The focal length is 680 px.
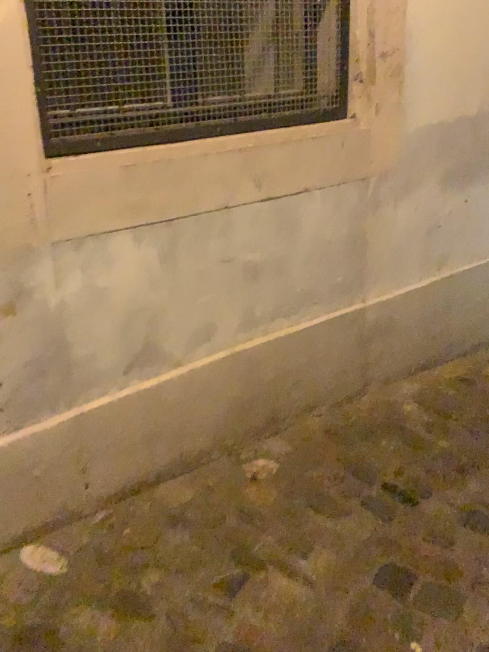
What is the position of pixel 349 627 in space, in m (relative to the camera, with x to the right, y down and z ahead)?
(0.23, 0.66, 1.55)

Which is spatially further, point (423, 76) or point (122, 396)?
point (423, 76)

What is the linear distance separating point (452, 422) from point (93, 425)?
1.25 metres

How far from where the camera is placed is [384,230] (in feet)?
7.67

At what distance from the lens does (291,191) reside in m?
2.00

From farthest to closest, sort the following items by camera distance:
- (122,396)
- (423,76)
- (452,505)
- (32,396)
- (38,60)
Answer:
(423,76) > (452,505) > (122,396) > (32,396) > (38,60)

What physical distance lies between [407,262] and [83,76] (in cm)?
136

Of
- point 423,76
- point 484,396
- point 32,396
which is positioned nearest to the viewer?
point 32,396

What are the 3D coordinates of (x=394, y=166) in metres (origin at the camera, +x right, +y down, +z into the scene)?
(0.50, -0.54, 2.28)

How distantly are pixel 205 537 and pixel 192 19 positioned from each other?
1346 millimetres

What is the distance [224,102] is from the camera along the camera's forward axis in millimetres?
1899

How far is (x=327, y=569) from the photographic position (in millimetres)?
1707

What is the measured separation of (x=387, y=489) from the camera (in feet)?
6.57

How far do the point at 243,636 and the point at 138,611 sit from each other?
0.81 ft

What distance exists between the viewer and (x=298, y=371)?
222cm

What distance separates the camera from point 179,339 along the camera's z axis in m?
1.89

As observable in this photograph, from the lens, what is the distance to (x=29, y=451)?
1.67m

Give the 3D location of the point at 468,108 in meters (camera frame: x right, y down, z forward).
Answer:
(0.81, -0.79, 2.45)

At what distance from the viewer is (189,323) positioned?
1900 mm

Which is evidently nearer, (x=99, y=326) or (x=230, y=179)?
(x=99, y=326)

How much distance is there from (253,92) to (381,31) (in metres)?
0.49

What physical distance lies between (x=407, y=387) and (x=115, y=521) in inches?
49.7

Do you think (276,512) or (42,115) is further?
(276,512)
